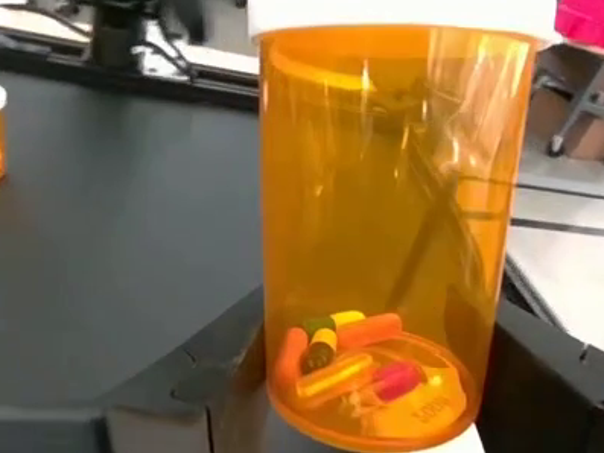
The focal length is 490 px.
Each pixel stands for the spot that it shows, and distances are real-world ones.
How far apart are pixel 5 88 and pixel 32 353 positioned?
32.9cm

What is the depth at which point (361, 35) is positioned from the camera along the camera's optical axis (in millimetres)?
67

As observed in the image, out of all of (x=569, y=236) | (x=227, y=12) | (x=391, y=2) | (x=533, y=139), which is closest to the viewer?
(x=391, y=2)

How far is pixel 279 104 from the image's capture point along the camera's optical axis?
7.6cm

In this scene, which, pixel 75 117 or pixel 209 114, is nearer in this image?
pixel 75 117

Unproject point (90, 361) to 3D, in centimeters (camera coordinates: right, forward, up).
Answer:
(-12.1, 28.5, -7.7)

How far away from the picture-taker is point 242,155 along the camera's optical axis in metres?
0.52

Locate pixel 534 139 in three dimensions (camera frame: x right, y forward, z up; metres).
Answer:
(1.614, 3.356, 0.607)

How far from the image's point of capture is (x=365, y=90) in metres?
0.07

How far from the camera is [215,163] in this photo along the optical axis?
0.49 metres

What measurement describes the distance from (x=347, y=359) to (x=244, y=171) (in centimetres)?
42.4

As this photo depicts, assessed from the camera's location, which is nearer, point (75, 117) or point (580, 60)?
point (75, 117)

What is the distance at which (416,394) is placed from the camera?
0.08 metres

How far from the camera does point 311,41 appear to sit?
70 millimetres

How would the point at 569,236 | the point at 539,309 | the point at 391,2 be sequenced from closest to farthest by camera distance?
the point at 391,2 < the point at 539,309 < the point at 569,236

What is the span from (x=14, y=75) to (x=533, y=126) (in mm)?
3512

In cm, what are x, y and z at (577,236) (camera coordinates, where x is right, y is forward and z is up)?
(143.8, 252.7, -5.1)

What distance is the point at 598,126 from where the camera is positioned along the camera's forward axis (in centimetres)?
312.8

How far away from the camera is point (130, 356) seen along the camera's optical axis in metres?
0.29

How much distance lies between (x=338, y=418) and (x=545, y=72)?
3685mm

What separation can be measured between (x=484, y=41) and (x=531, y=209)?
9.377 ft

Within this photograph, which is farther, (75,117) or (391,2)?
(75,117)

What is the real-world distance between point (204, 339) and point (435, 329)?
36mm
